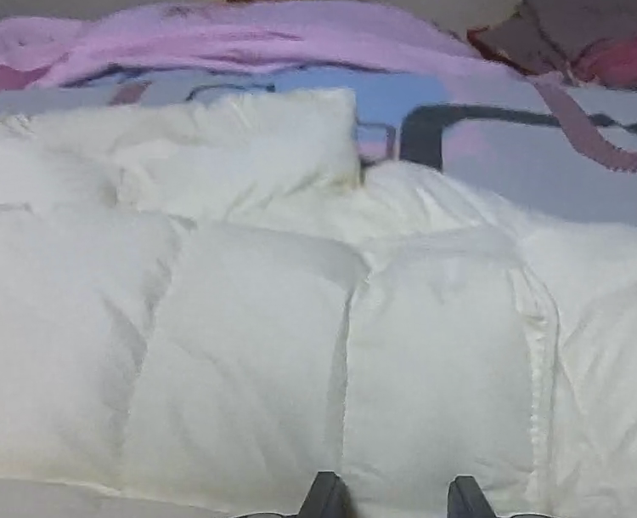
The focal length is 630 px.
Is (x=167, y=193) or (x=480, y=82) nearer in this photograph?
(x=167, y=193)

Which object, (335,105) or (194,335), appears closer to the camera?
(194,335)

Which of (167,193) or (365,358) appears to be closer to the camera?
(365,358)

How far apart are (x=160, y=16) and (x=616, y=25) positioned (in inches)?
36.91

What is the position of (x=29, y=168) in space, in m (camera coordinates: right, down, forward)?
(-0.145, -0.048, 0.294)

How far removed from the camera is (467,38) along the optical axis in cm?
164.4

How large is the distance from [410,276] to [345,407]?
4.3 cm

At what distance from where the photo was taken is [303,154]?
0.912 feet

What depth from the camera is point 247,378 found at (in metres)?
0.159

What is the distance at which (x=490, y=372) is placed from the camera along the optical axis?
154 millimetres

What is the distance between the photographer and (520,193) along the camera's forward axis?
0.333 metres

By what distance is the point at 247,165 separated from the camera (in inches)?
10.93

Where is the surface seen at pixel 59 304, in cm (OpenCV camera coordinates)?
(-7.8, 1.2, 17.9)

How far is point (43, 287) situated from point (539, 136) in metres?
0.325

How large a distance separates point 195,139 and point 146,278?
0.141 m

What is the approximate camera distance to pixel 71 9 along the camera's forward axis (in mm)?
1685

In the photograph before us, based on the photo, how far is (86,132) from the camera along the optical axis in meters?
0.324

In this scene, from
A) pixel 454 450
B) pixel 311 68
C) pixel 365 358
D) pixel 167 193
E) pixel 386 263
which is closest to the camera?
pixel 454 450

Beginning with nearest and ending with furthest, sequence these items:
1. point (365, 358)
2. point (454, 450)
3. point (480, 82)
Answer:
point (454, 450) < point (365, 358) < point (480, 82)

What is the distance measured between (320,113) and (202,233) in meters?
0.115

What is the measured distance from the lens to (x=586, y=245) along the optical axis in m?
0.212

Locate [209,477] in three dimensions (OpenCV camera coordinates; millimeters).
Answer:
(-25, 47, 132)

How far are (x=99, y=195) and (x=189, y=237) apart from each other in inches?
4.32
